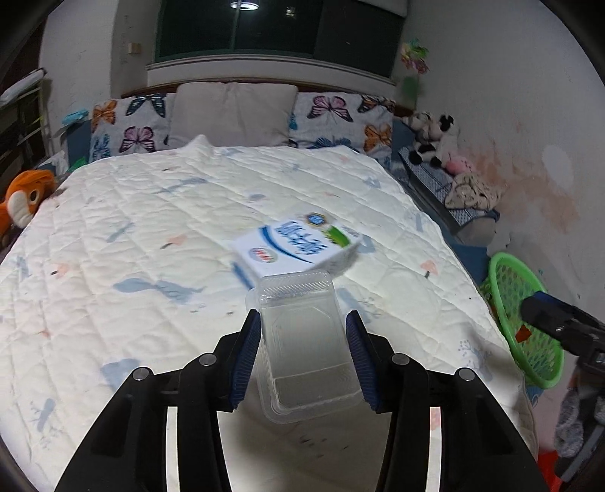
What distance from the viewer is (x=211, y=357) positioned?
78mm

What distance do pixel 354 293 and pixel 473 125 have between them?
1.34 meters

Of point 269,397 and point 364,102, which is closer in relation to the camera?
point 269,397

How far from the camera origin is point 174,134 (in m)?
0.86

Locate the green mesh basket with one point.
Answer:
(525, 325)

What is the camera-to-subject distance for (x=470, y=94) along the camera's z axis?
805 mm

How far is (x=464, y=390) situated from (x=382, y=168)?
0.51 m

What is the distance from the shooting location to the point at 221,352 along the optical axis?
0.08 meters

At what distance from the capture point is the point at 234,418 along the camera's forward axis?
5.06 inches

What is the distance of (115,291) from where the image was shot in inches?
7.02

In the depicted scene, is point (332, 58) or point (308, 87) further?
point (332, 58)

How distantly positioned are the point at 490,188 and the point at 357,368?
4.001 feet

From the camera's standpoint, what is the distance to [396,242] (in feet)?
0.96

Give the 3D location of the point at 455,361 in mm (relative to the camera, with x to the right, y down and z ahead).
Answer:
(152, 102, 177)

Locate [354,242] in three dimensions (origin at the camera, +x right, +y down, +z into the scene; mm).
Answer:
(48, -14, 213)

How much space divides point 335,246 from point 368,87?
1.98 metres

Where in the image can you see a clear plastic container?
(302, 340)

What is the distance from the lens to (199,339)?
0.17m

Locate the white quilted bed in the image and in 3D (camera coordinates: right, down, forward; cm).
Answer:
(151, 235), at (-18.2, -2.7, 23.8)

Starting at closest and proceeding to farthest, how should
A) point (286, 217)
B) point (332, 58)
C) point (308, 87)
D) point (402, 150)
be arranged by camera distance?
point (286, 217) → point (308, 87) → point (402, 150) → point (332, 58)
